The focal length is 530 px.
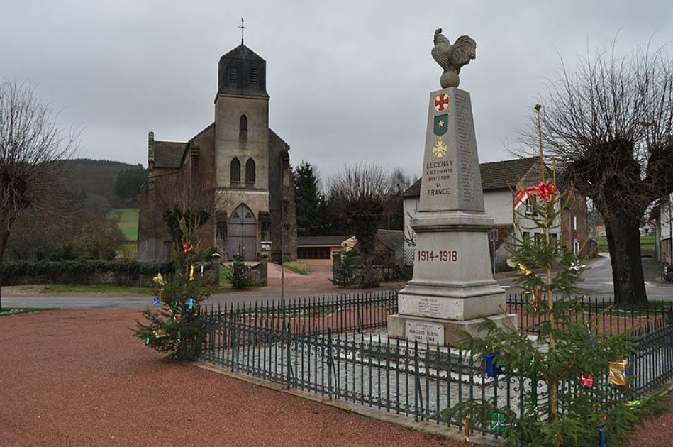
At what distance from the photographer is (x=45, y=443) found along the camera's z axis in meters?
5.61

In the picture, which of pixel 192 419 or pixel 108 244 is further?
pixel 108 244

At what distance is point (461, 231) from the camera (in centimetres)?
948

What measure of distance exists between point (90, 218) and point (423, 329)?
45.6m

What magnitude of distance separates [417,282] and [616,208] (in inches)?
351

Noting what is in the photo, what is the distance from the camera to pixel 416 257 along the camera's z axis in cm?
1005

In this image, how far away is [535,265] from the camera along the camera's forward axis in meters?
4.69

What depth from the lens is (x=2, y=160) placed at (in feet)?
59.1

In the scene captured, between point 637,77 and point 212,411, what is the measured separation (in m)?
16.3

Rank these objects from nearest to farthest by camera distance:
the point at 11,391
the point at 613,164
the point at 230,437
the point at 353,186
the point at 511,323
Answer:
the point at 511,323, the point at 230,437, the point at 11,391, the point at 613,164, the point at 353,186

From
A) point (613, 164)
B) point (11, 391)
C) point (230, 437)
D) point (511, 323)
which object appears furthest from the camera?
point (613, 164)

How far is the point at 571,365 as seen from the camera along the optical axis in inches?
174

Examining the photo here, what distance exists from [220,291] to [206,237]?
16525mm

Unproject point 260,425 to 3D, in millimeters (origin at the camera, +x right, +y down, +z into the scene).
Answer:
(-873, 2319, 6135)

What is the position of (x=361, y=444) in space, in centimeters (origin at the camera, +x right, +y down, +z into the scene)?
(25, 227, 550)

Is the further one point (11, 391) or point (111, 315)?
point (111, 315)

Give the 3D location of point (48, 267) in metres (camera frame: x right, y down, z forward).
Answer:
(-17.23, 2.61, 31.71)

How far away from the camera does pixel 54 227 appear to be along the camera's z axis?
26390mm

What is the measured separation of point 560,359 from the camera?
14.6 ft

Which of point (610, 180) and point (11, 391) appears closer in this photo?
point (11, 391)

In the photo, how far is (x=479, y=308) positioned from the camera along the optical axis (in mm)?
9360

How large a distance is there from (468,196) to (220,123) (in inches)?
1501

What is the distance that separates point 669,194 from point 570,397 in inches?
577
